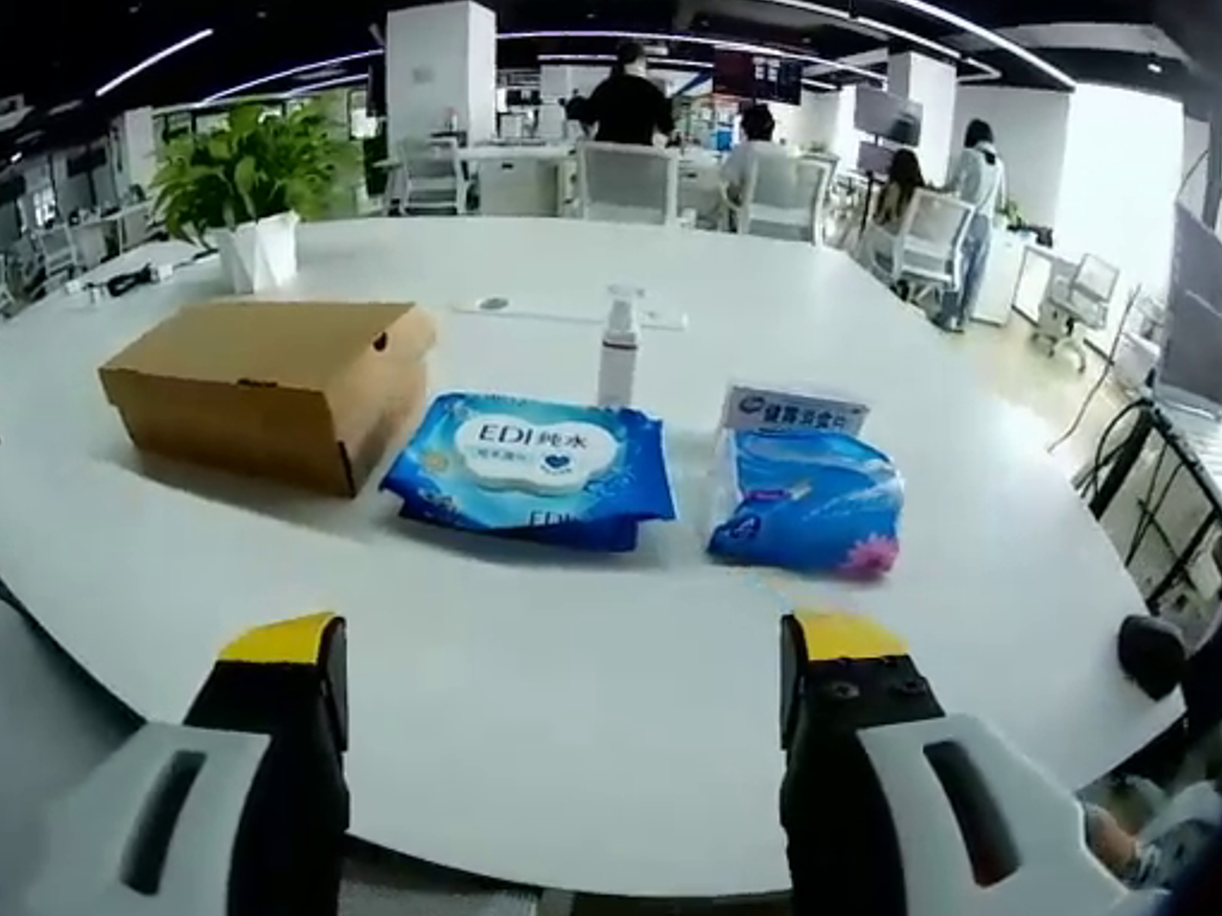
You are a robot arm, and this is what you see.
If a spotlight sweeping sideways lit the potted plant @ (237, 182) first and then the blue wet-wipe pack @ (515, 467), which way was it moving, right or left?
right

Which sits closer to the frame's left border: the potted plant or the blue wet-wipe pack?
the potted plant

If both were the same real size, which would look bigger in the photo: the potted plant or the blue wet-wipe pack?
the blue wet-wipe pack

